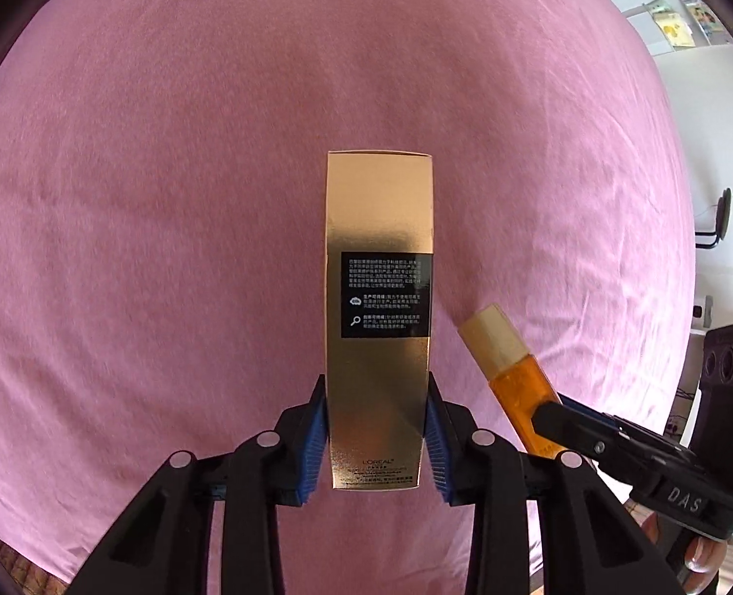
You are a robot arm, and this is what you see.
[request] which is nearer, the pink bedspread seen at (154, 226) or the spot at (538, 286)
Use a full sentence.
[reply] Between the pink bedspread seen at (154, 226) and the spot at (538, 286), the lens is nearest to the pink bedspread seen at (154, 226).
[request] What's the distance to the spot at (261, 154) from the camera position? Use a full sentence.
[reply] Along the camera's viewing axis, the spot at (261, 154) is 15 centimeters out.
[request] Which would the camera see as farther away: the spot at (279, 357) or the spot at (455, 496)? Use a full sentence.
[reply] Of the spot at (279, 357) and the spot at (455, 496), the more remote from the camera is the spot at (279, 357).
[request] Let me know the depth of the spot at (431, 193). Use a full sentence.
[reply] Seen from the camera, the spot at (431, 193) lies at a depth of 10 centimeters.
